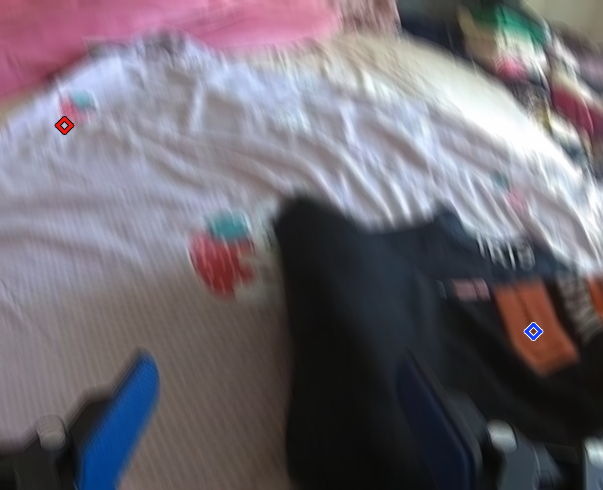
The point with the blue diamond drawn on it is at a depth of 19 centimetres.
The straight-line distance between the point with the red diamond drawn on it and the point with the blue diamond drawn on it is 48 centimetres.
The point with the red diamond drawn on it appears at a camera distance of 34 centimetres.
